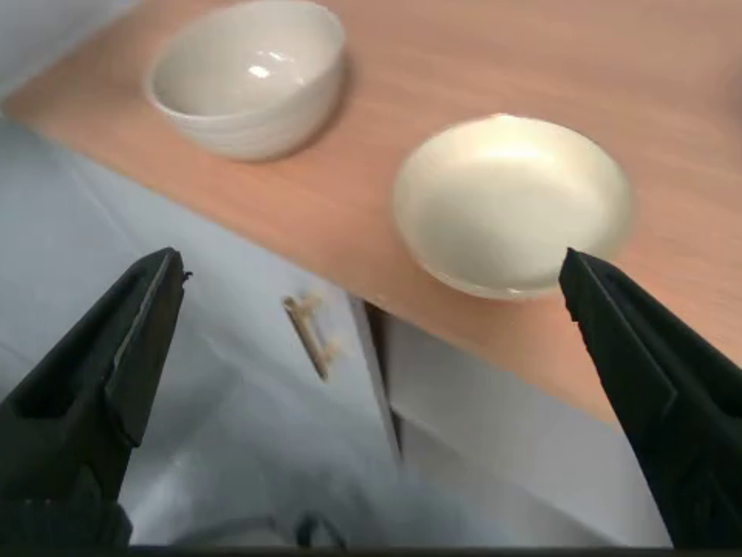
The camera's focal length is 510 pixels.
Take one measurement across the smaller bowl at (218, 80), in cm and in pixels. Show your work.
Actual span ≈ 14.7 cm
Endpoints: (147, 80), (342, 80)
Apparent span = 342 - 147 = 195 px
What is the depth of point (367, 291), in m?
0.319
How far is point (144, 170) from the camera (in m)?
0.420
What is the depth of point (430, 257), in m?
0.319
